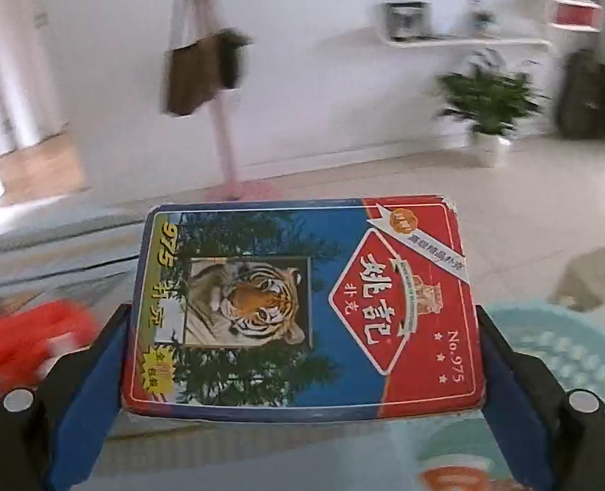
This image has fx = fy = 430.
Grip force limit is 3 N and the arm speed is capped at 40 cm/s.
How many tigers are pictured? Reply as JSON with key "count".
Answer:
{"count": 1}
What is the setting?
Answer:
It is an indoor room with white walls and a pale floor.
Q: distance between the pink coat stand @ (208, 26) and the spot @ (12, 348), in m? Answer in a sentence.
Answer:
As the crow flies, the pink coat stand @ (208, 26) to the spot @ (12, 348) is 1.41 m.
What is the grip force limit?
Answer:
3 N
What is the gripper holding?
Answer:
It is holding a red and blue playing card box with a tiger picture on it.
